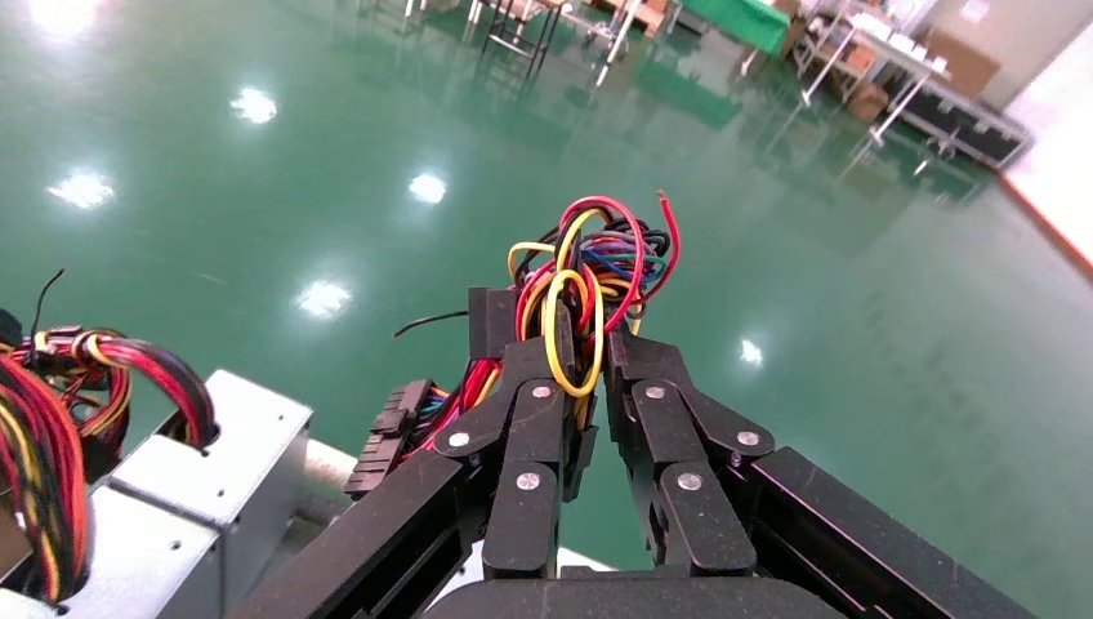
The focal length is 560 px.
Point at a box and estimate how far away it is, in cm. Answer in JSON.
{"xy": [973, 67], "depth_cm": 504.3}
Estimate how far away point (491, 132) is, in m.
2.67
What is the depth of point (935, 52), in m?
5.12
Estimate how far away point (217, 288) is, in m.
1.50
